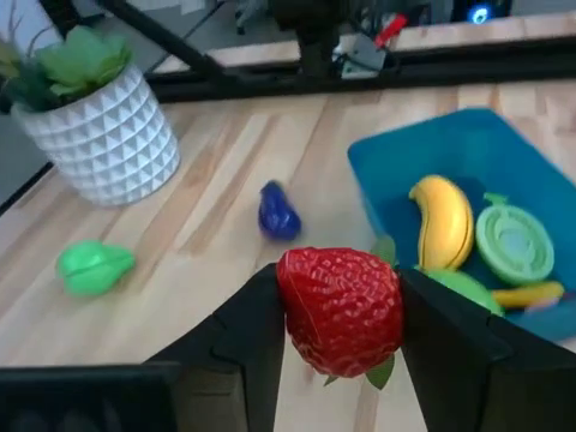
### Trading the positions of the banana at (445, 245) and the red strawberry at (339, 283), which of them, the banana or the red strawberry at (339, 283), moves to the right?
the red strawberry

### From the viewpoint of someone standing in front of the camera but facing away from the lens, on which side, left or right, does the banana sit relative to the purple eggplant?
right

